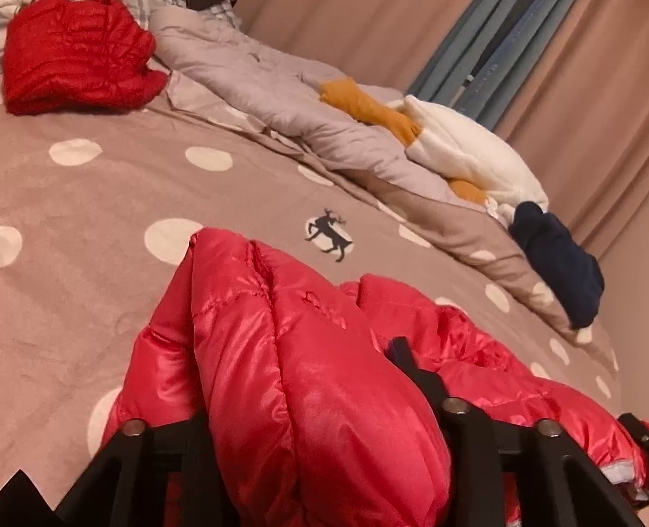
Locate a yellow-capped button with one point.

Yellow-capped button not visible

Looking at this photo, is the bright red puffer jacket at column 306, row 406 or the spot at pixel column 154, row 111 farther from where the picture was taken?

spot at pixel column 154, row 111

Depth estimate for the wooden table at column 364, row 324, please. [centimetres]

Not found

